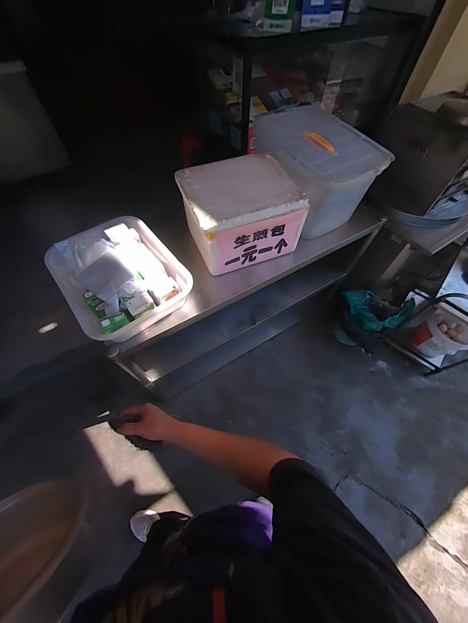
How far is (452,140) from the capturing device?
857 millimetres

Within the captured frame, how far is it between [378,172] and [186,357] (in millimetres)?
979

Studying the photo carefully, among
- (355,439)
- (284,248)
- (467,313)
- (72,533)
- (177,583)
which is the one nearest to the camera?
(177,583)

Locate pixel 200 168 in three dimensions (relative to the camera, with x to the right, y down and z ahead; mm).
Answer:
(-107, -459, 770)

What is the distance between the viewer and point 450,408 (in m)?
1.358

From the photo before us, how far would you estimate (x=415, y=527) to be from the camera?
1.089 m

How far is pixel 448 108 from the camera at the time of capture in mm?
884

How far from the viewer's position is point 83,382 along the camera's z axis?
1369mm

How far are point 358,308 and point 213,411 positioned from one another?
981 mm

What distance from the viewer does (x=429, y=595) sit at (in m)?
0.975

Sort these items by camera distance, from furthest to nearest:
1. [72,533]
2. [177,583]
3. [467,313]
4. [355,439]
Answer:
1. [355,439]
2. [467,313]
3. [72,533]
4. [177,583]

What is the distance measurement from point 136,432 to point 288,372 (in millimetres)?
1102

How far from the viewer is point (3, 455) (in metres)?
1.265

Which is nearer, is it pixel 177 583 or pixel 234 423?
pixel 177 583

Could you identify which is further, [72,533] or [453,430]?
[453,430]

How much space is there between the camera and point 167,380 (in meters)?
1.271

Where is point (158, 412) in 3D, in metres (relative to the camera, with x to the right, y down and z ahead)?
(-0.149, 0.200, 0.473)

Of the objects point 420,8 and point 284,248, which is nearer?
point 284,248

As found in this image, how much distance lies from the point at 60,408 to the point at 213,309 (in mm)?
1196

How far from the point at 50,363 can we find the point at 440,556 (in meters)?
2.085

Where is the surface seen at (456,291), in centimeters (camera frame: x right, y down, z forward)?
(110.4, -10.0, 118.9)

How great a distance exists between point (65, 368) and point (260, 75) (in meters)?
1.880

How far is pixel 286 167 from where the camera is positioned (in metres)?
0.771
